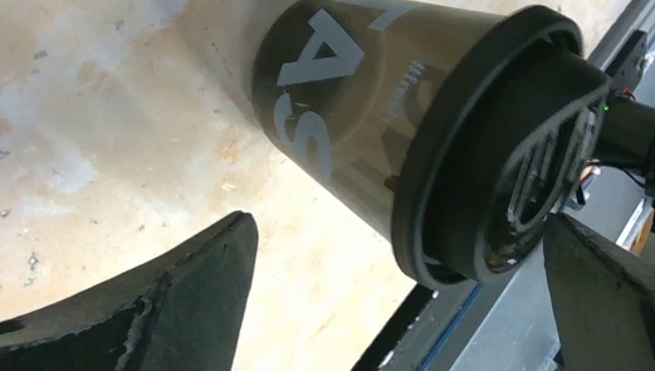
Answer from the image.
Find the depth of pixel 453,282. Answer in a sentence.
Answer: The camera is separated from pixel 453,282 by 15.7 centimetres.
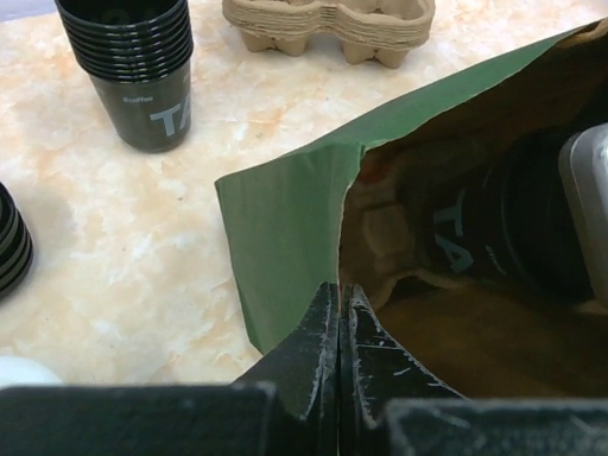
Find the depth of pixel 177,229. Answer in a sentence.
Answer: The camera is separated from pixel 177,229 by 42.7 centimetres.
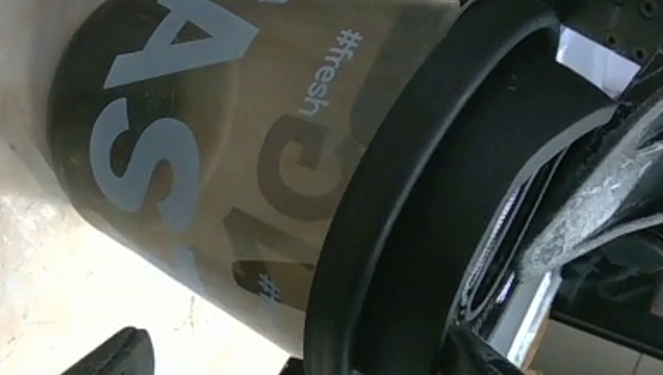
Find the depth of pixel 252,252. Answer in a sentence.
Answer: The camera is separated from pixel 252,252 by 13.3 centimetres.
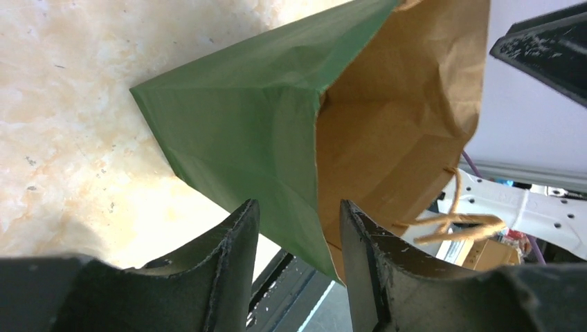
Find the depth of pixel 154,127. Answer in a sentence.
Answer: The camera is separated from pixel 154,127 by 31.6 centimetres.
